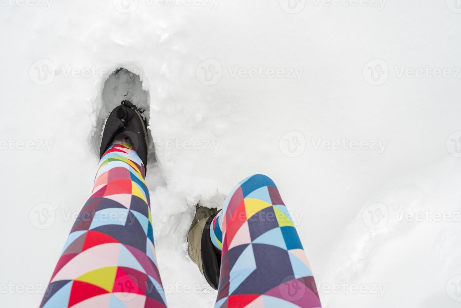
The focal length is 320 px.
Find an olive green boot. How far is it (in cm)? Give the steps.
Location: (204, 245)
Endpoints: (198, 204), (214, 289)
Size in pixels = sqrt((214 - 198)^2 + (289 - 204)^2) = 86 px
Real size ≈ 23.0 cm
Depth = focal length * real size / size in pixels = 320 * 23.0 / 86 = 85.6 cm
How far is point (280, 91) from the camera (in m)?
0.898
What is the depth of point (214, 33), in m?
0.878
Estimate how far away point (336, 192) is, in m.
0.918
